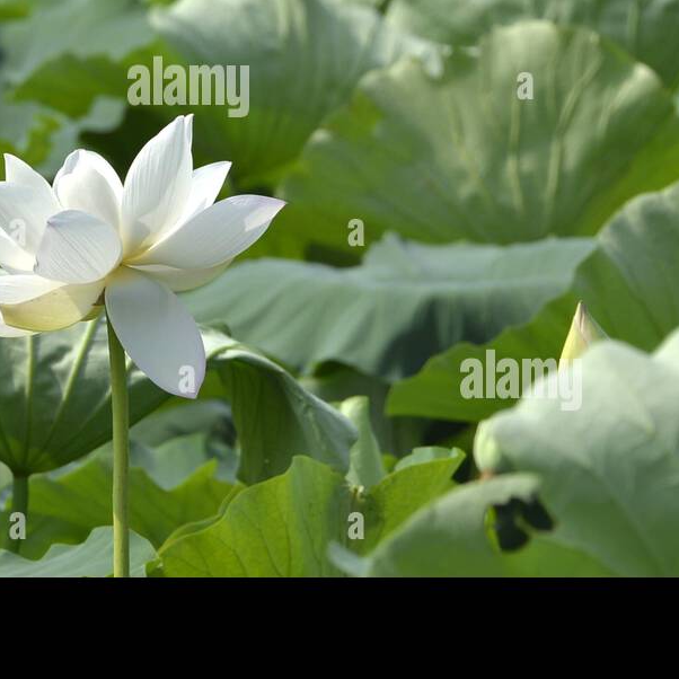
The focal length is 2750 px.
**Tell me the distance between the green lotus stem at pixel (x=118, y=452) and the white lotus flower at pixel (x=108, y=250).**
About 0.4 feet

**Please tell me the depth of the green lotus stem at pixel (x=118, y=452) as seen from the camera.**
About 5.5 feet

**How much distance separates the camera from the white lotus flower at pixel (x=108, y=250)?**
About 5.4 feet

